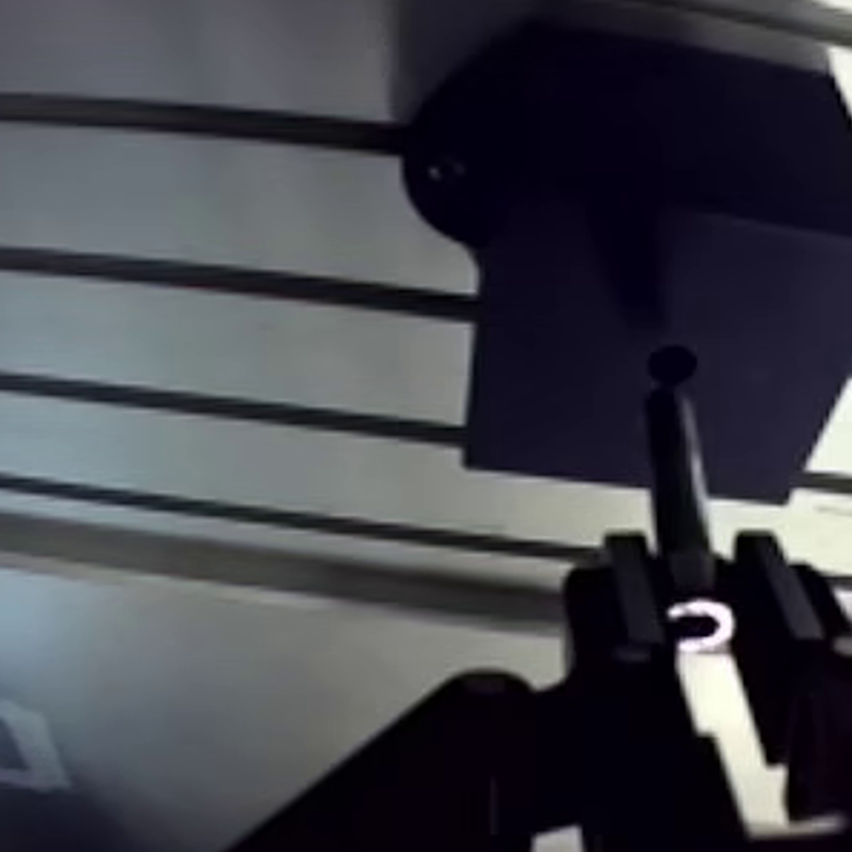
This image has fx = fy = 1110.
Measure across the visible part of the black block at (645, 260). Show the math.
Real size ≈ 9.8 cm
Edges: (618, 486), (671, 45)
Apparent size = sqrt((671 - 618)^2 + (486 - 45)^2) = 444 px
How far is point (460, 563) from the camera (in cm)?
37.9
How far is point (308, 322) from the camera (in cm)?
30.0
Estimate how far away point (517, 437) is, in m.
0.230
